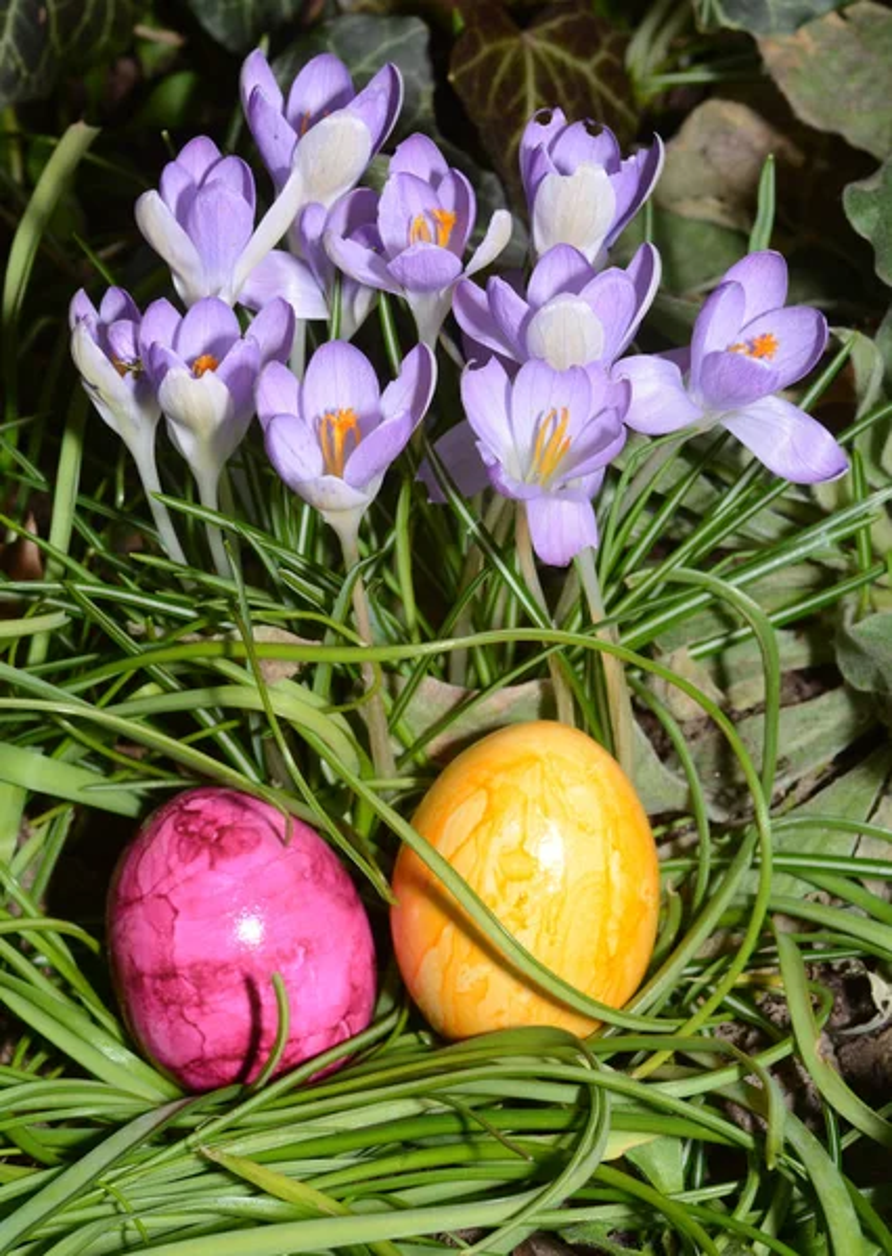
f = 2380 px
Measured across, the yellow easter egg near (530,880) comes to 0.044 m.
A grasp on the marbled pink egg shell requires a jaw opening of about 0.043 m.
